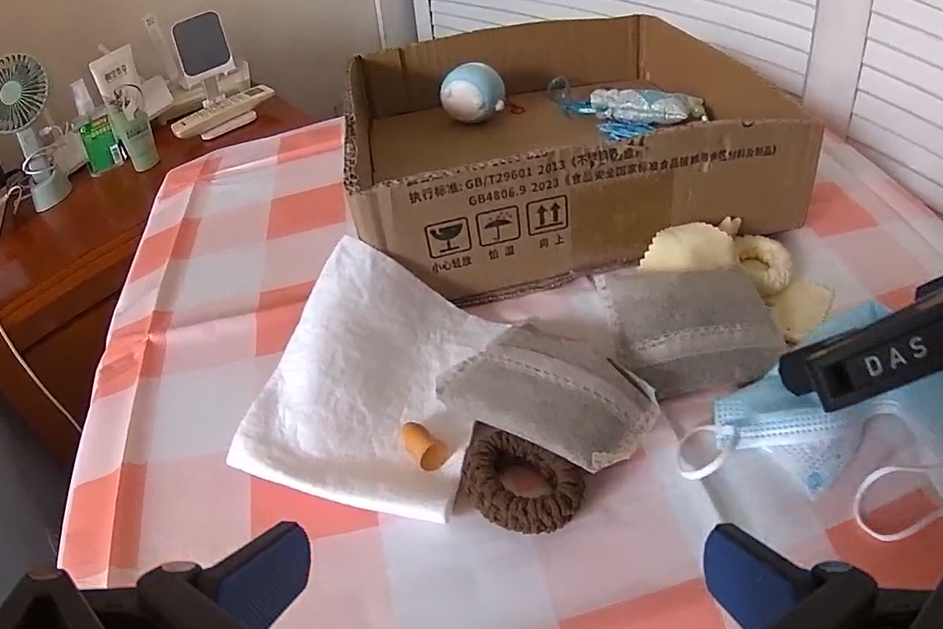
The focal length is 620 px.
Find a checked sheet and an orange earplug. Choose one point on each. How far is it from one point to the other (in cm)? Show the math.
Checked sheet: at (515, 621), depth ≈ 20.0 cm
Orange earplug: at (422, 446), depth ≈ 23.7 cm
Gap in the image plane ≈ 6.7 cm
Depth gap = 23.7 − 20.0 = 3.7 cm
Distance = √(gap in the image plane² + depth gap²) = √(6.7² + 3.7²) = 7.7 cm
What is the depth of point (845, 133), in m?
0.46
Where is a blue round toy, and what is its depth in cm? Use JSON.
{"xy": [471, 91], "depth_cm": 39.9}
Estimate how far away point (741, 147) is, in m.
0.28
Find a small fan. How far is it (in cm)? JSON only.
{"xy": [16, 102], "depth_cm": 50.0}
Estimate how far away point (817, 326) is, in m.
0.28
